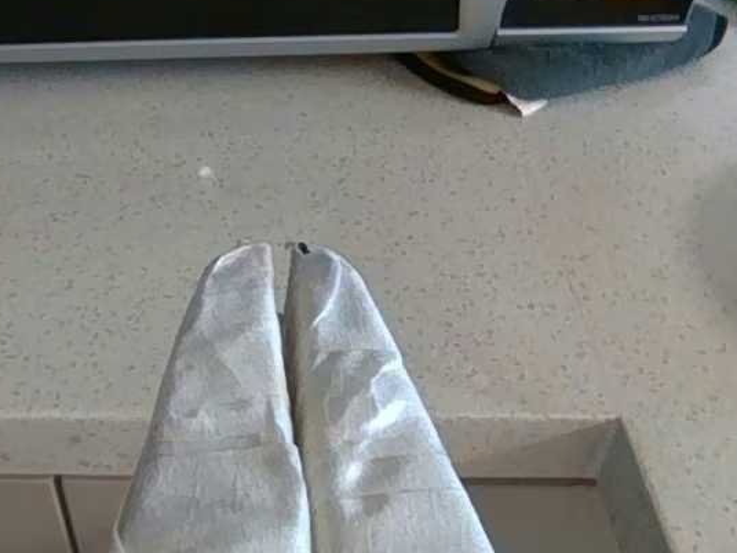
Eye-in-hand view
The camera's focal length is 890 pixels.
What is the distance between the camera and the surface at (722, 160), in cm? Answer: Roughly 49.7 centimeters.
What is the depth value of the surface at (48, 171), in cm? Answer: The camera is 43.7 centimeters from the surface at (48, 171).
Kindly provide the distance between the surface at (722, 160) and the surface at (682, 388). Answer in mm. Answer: The distance is about 164 millimeters.
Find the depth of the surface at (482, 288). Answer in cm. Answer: It's roughly 41.1 centimeters from the lens.
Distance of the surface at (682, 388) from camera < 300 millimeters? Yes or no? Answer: no
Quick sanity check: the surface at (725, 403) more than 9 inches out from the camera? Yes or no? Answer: yes
